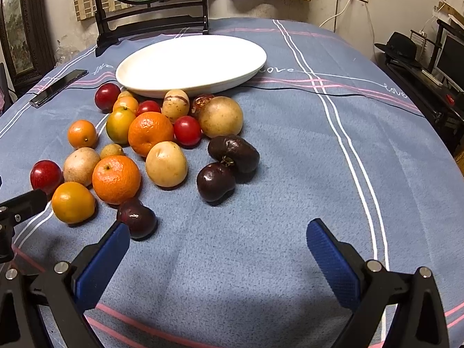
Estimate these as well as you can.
Can I get the width of the dark purple round fruit at x=214, y=180? 2.9 centimeters.
What's the camera depth reading for the dark purple round fruit at x=214, y=180? 16.0 centimeters.
How far away from the viewer does the white plate sit? 35.7 centimeters.
